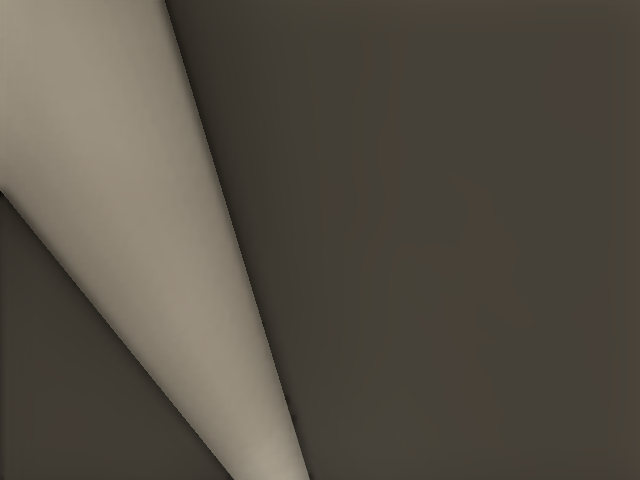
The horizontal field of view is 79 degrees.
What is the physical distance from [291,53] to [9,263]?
0.396 ft

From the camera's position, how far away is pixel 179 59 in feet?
0.637

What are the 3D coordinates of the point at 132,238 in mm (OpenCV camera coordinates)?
(-113, -1, 233)

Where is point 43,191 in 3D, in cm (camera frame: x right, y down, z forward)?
(-13.5, -2.4, 19.0)

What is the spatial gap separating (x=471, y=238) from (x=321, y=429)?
1.108ft

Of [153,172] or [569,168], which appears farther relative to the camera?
[153,172]

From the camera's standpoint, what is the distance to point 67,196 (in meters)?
0.197

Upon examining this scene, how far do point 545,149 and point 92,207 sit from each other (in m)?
0.215

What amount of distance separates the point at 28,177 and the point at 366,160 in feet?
0.552

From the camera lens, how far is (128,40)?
0.177 m

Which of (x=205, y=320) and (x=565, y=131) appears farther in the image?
(x=205, y=320)

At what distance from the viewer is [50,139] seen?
179 mm

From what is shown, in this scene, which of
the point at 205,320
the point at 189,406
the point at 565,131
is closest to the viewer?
the point at 565,131

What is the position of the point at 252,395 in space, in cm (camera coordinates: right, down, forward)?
(-7.5, 17.2, 42.7)

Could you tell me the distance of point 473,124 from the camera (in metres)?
0.073

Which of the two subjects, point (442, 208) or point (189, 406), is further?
point (189, 406)

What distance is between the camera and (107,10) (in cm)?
16.6

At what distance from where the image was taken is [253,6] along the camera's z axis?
0.385ft

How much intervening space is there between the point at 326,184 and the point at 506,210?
0.067m

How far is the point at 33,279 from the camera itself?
0.500 feet

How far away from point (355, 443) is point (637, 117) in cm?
28.1

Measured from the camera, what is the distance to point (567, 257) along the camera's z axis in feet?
0.231

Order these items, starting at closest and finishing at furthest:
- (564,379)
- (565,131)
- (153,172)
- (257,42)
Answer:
(565,131), (564,379), (257,42), (153,172)
